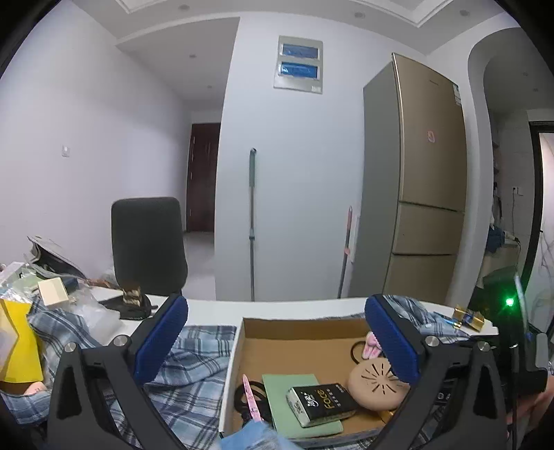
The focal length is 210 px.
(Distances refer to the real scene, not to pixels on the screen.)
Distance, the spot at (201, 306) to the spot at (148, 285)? 72.7 cm
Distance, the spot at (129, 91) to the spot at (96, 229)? 151.5 cm
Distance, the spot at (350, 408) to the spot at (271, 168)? 127.7 cm
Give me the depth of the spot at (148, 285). 90.2 cm
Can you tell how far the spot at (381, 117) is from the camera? 97.0 cm
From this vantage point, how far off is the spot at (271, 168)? 128.2 cm
